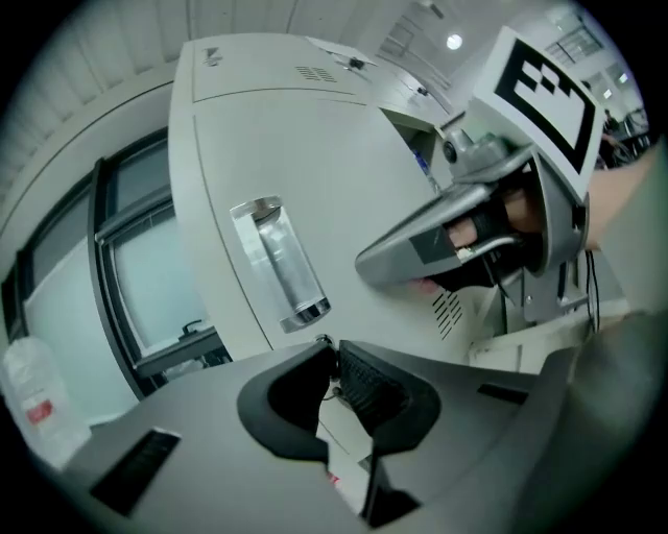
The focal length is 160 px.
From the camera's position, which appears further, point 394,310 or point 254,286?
point 394,310

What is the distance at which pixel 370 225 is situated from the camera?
0.155 meters

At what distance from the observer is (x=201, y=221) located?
0.097 metres

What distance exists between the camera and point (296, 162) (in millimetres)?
136

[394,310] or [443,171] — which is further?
[443,171]

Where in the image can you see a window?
[136, 282]

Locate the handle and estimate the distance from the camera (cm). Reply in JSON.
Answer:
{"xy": [283, 260], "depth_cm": 11.8}

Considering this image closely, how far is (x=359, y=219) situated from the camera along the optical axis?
15.2cm

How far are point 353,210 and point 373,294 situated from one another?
0.277 feet

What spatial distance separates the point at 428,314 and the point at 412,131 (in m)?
0.490

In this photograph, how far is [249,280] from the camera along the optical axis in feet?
0.347

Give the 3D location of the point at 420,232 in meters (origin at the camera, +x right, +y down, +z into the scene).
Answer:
(0.047, -0.018, 0.078)

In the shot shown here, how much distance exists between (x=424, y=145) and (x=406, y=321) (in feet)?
1.699

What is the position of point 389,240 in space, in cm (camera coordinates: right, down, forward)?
(3.7, -1.6, 9.9)

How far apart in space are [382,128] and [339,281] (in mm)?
253

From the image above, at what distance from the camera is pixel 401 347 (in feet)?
0.496

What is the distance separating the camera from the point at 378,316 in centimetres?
14.4

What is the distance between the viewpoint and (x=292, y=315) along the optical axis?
0.371ft

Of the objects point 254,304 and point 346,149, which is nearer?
point 254,304
